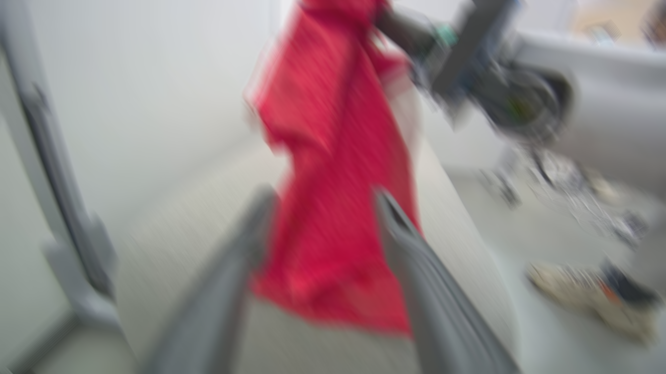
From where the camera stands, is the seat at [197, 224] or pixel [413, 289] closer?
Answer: pixel [413, 289]
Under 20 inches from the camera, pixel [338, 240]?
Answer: yes
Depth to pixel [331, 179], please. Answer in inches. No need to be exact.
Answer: 9
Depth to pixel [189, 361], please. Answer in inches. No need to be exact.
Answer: 2
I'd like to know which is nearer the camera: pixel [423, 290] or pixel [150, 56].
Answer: pixel [423, 290]
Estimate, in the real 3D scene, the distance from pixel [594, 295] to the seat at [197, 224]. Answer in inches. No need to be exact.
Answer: 39
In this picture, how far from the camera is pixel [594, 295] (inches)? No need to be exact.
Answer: 25
